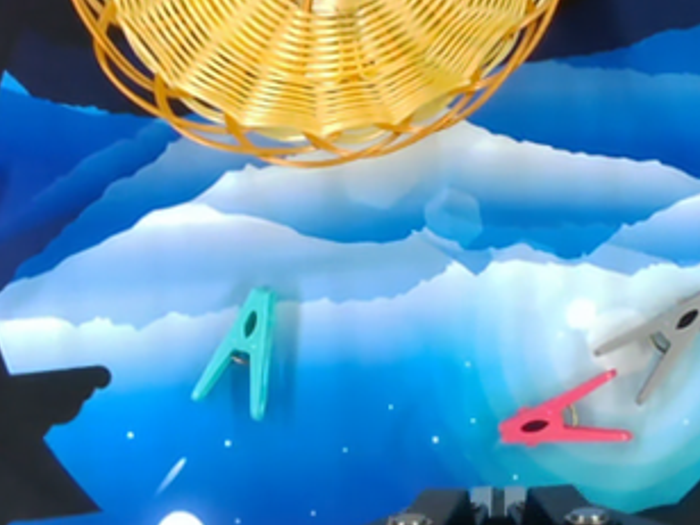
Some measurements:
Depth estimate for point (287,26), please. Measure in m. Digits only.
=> 0.447
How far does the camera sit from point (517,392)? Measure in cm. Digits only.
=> 44.1
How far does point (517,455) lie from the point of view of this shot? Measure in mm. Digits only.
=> 441
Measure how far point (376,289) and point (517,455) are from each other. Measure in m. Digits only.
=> 0.095
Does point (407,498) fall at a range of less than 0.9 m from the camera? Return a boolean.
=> true
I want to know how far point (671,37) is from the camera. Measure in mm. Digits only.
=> 427
